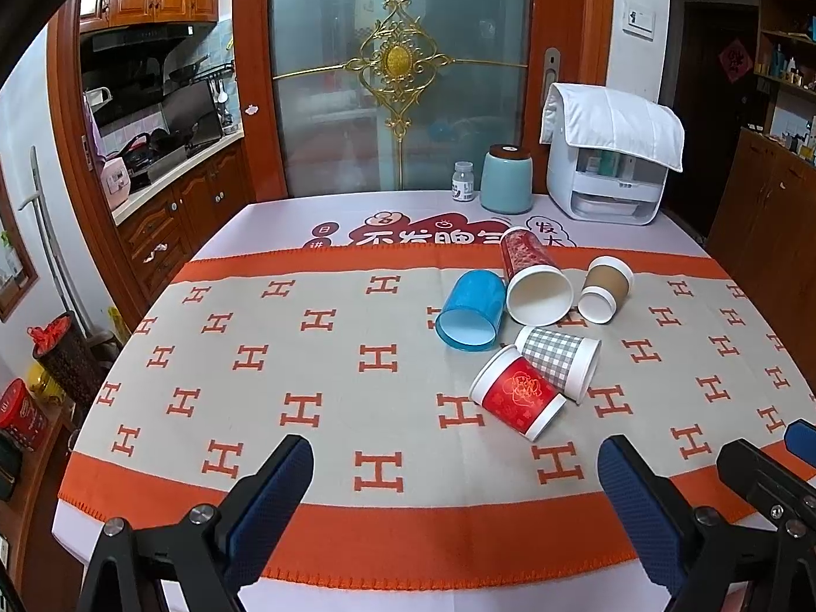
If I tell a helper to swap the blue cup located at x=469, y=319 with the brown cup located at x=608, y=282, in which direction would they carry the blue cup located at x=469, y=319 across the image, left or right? right
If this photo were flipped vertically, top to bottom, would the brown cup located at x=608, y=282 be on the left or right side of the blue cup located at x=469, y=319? right
